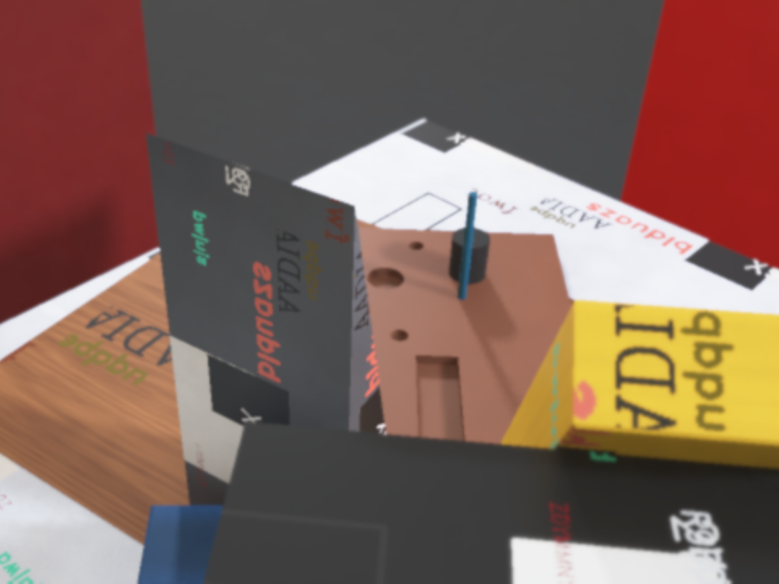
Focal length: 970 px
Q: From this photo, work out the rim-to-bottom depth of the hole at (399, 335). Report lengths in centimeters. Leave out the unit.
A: 0.3
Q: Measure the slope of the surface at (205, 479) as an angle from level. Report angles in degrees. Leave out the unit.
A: 90
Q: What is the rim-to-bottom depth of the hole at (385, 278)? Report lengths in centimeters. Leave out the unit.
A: 0.5
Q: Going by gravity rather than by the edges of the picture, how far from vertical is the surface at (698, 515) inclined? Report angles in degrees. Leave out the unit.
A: 90
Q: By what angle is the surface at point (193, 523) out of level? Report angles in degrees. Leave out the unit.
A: 0
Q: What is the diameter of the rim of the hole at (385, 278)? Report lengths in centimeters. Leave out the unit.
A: 1.9
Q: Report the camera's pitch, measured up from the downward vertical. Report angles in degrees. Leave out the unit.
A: 53
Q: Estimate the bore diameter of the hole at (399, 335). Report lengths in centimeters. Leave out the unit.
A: 0.9
